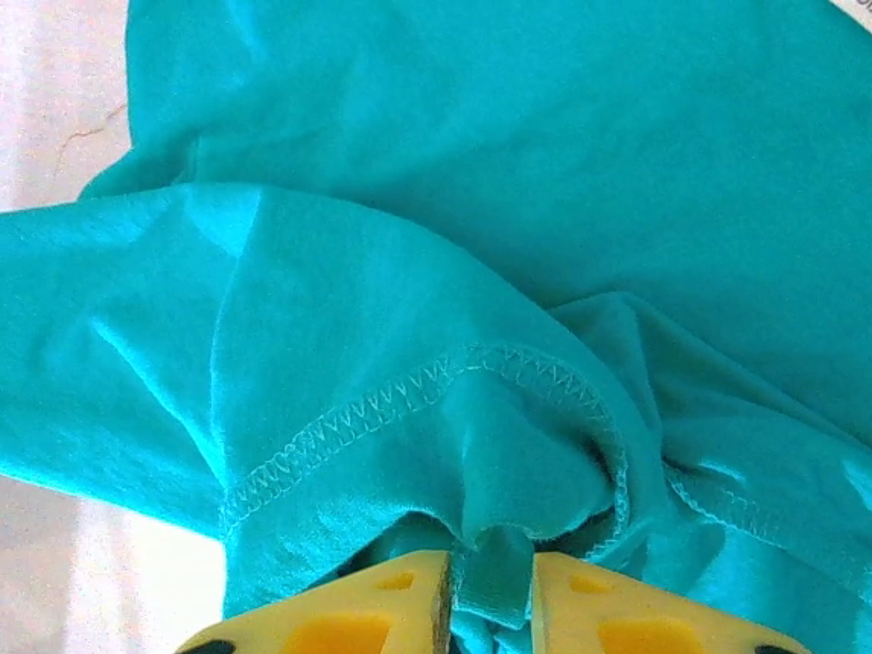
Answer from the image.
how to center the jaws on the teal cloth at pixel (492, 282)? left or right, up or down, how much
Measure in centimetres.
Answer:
Adjust 0.0 cm left and 2.8 cm up.
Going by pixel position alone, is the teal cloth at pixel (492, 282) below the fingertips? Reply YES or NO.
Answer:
NO.
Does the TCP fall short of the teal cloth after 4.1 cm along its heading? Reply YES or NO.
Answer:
YES
